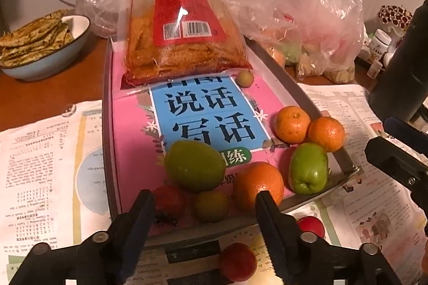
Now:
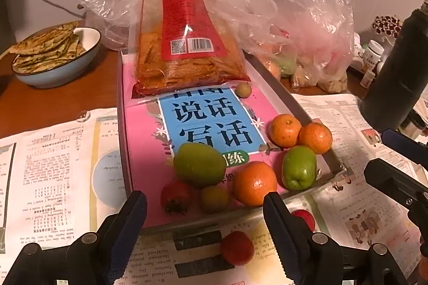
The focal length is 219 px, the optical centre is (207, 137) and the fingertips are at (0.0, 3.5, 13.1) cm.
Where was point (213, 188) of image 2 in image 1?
[211, 192]
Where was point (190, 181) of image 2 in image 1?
[183, 185]
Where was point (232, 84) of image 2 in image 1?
[232, 72]
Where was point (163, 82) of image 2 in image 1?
[155, 71]
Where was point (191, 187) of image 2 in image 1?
[185, 192]
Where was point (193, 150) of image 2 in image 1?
[188, 148]
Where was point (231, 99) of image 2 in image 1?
[231, 88]
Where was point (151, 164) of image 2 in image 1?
[139, 164]
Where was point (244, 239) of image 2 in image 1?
[245, 251]
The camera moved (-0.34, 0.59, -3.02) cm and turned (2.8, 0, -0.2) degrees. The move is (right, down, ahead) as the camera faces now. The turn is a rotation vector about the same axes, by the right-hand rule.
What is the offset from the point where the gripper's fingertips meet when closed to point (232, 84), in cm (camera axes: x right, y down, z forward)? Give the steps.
In image 1: (232, 72)
Lens distortion: small
Corrected for the turn = (232, 72) rotated by (-2.8, 0, 0.2) degrees = (232, 84)
Parallax in x = 232 - 232 = 0 px, too small to triangulate
Depth by eye ≈ 32.6 cm
Right of the camera ≈ 3.8 cm
Down from the camera ≈ -8.1 cm
From the fingertips = (right, down, depth) - fingertips = (3.8, -8.1, 32.6) - (0.0, 3.5, 13.1) = (3.8, -11.6, 19.5) cm
Would the fingertips close on that exact spot? no
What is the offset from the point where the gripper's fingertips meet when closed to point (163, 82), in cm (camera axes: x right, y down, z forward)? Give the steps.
In image 1: (155, 71)
Lens distortion: small
Corrected for the turn = (155, 71) rotated by (-2.8, 0, 0.2) degrees = (156, 82)
Parallax in x = 156 - 163 = -7 px, too small to triangulate
Depth by eye ≈ 28.7 cm
Right of the camera ≈ -6.0 cm
Down from the camera ≈ -7.5 cm
From the fingertips = (right, down, depth) - fingertips = (-6.0, -7.5, 28.7) - (0.0, 3.5, 13.1) = (-6.0, -11.0, 15.6) cm
Would the fingertips close on that exact spot? no
